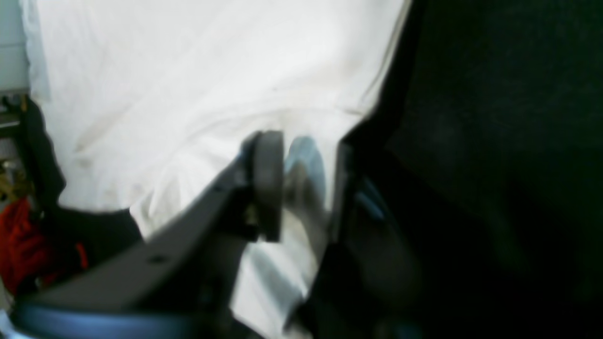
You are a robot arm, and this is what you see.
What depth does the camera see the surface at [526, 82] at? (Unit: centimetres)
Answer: 6.6 centimetres
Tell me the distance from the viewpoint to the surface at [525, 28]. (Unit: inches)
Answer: 2.5 inches
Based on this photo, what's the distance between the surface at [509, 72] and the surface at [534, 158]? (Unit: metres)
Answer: 0.024 metres
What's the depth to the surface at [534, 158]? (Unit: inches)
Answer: 2.7 inches
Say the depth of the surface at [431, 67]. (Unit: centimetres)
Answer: 7.8 centimetres
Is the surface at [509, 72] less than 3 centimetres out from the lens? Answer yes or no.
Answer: no
